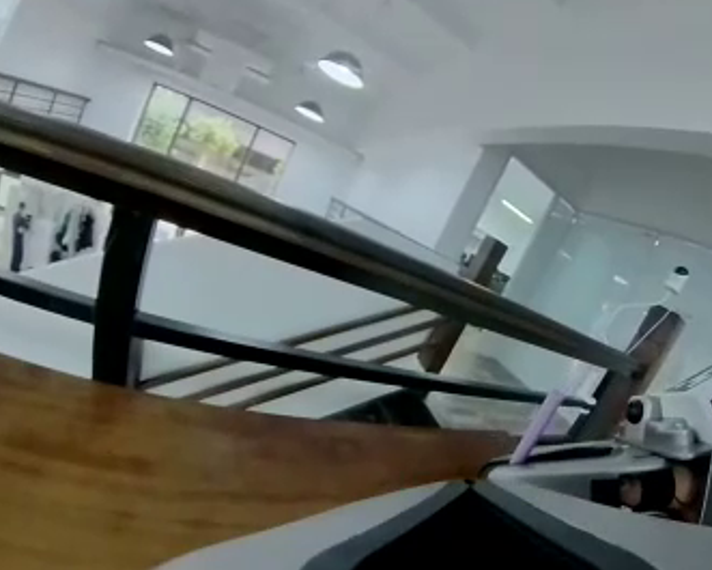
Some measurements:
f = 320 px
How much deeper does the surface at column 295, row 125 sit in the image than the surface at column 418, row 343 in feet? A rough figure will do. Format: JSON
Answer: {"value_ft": 11}
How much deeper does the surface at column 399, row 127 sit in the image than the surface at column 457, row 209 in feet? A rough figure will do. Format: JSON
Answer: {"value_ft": 5}
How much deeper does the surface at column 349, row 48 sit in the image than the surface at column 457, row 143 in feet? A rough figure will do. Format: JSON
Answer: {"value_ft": 4}
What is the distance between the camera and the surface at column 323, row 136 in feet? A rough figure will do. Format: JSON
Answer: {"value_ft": 19}
